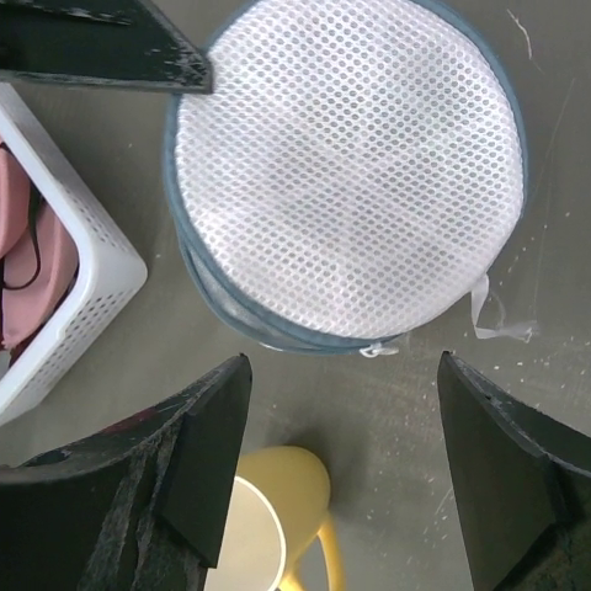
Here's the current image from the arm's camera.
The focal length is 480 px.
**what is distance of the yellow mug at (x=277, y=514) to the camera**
27.5 centimetres

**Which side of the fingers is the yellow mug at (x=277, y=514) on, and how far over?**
4.1 centimetres left

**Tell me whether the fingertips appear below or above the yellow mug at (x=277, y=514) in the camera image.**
above

